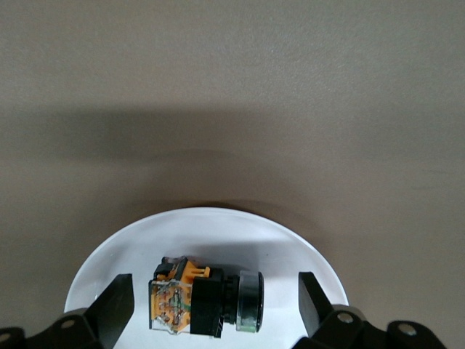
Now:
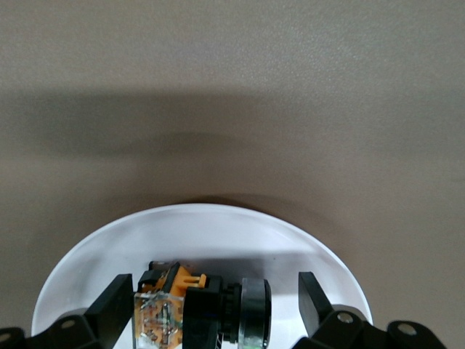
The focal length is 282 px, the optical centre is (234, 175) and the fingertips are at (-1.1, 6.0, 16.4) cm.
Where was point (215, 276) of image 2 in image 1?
[217, 269]
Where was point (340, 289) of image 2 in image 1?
[323, 281]
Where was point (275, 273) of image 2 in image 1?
[268, 267]
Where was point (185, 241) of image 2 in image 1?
[192, 239]
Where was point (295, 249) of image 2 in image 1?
[284, 246]
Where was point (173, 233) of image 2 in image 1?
[182, 232]
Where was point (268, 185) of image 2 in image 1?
[261, 192]
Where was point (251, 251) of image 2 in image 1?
[247, 247]
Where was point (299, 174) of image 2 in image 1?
[287, 183]
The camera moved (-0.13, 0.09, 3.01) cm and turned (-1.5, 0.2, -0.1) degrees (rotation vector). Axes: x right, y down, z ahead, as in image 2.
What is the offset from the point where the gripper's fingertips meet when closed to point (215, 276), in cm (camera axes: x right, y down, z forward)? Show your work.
In image 1: (217, 269)
Lens distortion: small
Corrected for the turn = (217, 269) rotated by (1.5, -0.2, 0.1) degrees = (216, 261)
Disparity in y = 261 − 276 = -15 px
Pixels from centre = 261 − 175 = 86 px
Depth = (focal length × move down − pixels from centre × move ahead) ÷ disparity = (282 × 0.09 − 86 × 3.01) ÷ (-15) = (25.38 − 258.86) ÷ (-15) = -233.48 ÷ (-15) = 15.6 cm
Right of the camera = (x − centre x) × depth ÷ focal length = (215 − 234) × 15.6 ÷ 282 = -1.1 cm
Down from the camera = (y − centre y) × depth ÷ focal length = (276 − 175) × 15.6 ÷ 282 = 5.6 cm
Offset = (right, down, depth) − fingertips = (-1.1, 5.6, 15.6) − (-1.1, 6.0, 16.4) = (0.0, -0.4, -0.8) cm
Would the fingertips close on that exact spot? yes
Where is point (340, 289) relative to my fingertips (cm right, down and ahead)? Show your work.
In image 1: (323, 281)
Lens distortion: small
Corrected for the turn = (323, 281) rotated by (1.5, -0.2, 0.1) degrees = (321, 273)
Disparity in x = 321 − 340 = -19 px
Pixels from centre = 321 − 234 = 87 px
Depth = (focal length × move right − pixels from centre × move ahead) ÷ disparity = (282 × (-0.13) − 87 × 3.01) ÷ (-19) = (-36.66 − 261.87) ÷ (-19) = -298.53 ÷ (-19) = 15.7 cm
Right of the camera = (x − centre x) × depth ÷ focal length = (340 − 234) × 15.7 ÷ 282 = 5.9 cm
Down from the camera = (y − centre y) × depth ÷ focal length = (289 − 175) × 15.7 ÷ 282 = 6.3 cm
Offset = (right, down, depth) − fingertips = (5.9, 6.3, 15.7) − (-1.1, 6.0, 16.4) = (7.0, 0.3, -0.7) cm
Would the fingertips close on that exact spot? no
